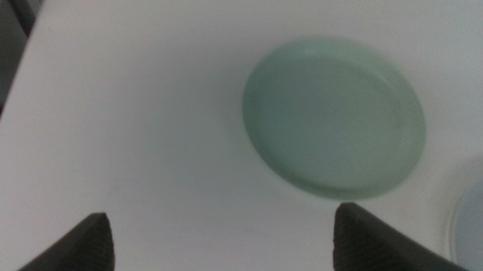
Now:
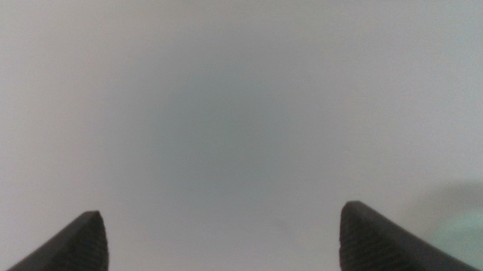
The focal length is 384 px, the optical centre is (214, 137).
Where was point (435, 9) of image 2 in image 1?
out of view
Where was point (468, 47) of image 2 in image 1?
out of view
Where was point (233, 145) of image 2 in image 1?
[310, 82]
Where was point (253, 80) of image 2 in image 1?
[334, 36]
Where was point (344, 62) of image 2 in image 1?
[417, 36]
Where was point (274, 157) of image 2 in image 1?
[347, 98]
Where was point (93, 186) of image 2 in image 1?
[186, 93]
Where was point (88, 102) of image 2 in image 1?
[191, 30]
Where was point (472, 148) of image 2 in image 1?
out of view
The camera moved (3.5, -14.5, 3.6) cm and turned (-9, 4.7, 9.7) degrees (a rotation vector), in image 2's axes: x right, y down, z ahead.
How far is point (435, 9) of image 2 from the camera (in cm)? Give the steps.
Same point in image 1: out of view, so can't triangulate
Estimated depth ~ 43.8 cm
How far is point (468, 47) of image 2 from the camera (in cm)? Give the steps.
Same point in image 1: out of view, so can't triangulate
Estimated depth ~ 43.3 cm
